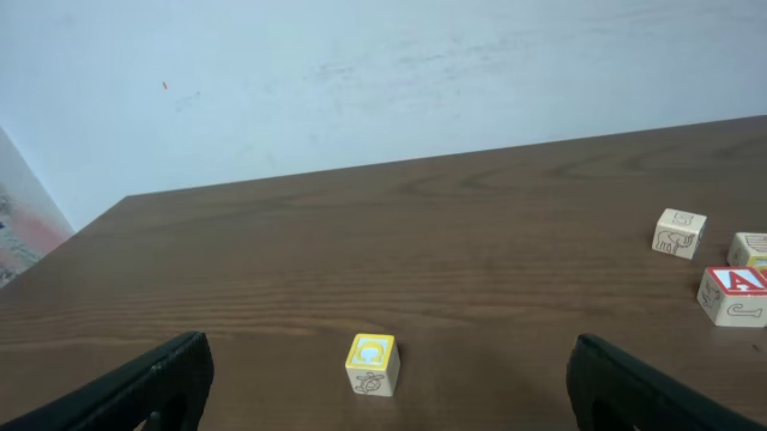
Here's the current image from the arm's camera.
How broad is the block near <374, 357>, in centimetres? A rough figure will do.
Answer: 4 cm.
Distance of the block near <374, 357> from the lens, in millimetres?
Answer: 266 mm.
